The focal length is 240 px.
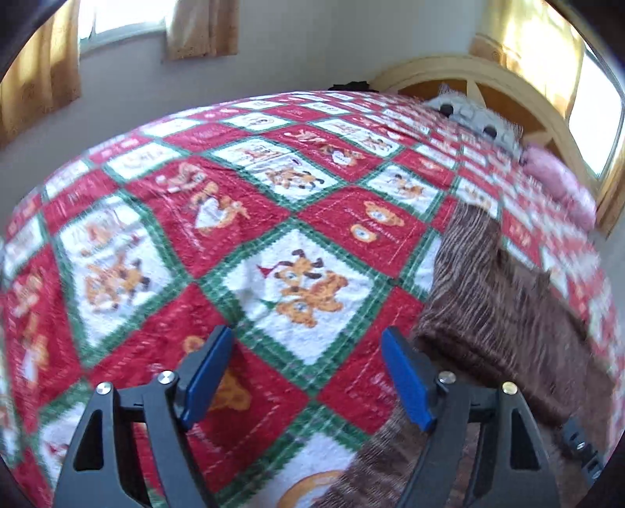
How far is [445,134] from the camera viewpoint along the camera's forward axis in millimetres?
580

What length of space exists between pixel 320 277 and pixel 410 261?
78 mm

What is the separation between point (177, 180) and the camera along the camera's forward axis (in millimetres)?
192

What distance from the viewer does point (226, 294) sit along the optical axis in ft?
0.430

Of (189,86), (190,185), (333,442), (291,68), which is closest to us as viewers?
(333,442)

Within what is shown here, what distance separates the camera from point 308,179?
0.231 m

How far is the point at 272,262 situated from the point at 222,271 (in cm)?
3.3

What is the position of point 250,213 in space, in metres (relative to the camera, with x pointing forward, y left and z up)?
(0.179, 0.042, 0.041)

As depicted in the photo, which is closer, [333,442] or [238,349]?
[333,442]

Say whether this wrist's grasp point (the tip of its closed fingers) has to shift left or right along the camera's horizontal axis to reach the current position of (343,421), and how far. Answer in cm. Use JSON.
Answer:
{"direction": "right", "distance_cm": 1.9}

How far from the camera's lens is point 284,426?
0.303ft

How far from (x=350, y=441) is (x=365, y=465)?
15 mm

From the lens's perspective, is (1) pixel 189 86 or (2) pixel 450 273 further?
(1) pixel 189 86

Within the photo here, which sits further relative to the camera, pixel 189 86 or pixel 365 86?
pixel 365 86

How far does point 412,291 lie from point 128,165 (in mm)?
317

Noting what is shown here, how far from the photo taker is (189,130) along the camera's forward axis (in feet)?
0.921

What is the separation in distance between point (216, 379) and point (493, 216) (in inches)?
14.35

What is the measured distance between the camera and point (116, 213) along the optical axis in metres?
0.155

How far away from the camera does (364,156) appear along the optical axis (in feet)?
0.946

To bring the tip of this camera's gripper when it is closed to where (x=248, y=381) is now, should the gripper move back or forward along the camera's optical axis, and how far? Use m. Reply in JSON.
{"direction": "back", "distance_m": 0.027}

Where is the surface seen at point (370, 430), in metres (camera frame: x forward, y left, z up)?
(0.095, -0.033, -0.082)

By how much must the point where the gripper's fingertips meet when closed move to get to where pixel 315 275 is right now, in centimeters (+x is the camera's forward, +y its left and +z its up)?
(2.2, -0.7, 2.9)

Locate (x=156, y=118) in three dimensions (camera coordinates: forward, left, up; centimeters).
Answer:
(86.0, 75.4, 74.9)

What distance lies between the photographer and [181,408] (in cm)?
5.8

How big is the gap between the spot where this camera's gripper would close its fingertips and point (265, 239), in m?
0.069

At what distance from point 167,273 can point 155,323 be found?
1.35 inches

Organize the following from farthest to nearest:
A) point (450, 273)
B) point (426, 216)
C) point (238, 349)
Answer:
point (426, 216) → point (450, 273) → point (238, 349)
